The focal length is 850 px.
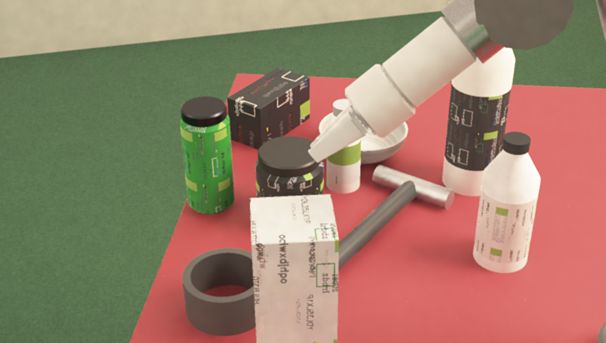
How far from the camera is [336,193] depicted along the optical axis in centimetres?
115.0

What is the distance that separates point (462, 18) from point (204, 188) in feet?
1.485

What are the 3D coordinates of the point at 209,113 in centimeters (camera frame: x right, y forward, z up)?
(-11.5, 103.8, 7.1)

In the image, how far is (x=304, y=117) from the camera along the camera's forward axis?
1.312 meters

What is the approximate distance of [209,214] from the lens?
1110 mm

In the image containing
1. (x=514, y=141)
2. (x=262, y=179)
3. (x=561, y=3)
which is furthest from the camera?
(x=262, y=179)

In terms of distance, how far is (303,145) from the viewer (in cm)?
106.7

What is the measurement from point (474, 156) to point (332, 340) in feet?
1.322

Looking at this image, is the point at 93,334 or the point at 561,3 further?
the point at 93,334

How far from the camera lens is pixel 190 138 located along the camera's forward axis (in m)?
1.047

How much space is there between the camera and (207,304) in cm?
89.9

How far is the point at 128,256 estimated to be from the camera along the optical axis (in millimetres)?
2369

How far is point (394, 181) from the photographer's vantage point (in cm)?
113.6

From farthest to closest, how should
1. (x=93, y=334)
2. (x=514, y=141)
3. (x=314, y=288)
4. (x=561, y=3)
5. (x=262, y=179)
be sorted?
1. (x=93, y=334)
2. (x=262, y=179)
3. (x=514, y=141)
4. (x=314, y=288)
5. (x=561, y=3)

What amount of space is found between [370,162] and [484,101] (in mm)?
196

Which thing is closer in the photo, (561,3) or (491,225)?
(561,3)

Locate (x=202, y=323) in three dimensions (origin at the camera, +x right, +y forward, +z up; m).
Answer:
(-0.109, 0.918, -0.164)

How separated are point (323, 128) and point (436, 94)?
0.830 ft

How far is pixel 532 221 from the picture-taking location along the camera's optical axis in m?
0.980

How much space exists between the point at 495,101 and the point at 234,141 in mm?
402

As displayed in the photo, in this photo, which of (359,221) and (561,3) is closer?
(561,3)

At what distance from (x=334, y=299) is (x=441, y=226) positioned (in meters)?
0.343

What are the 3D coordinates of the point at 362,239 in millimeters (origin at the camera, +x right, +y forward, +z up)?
(72, 1029, -83)
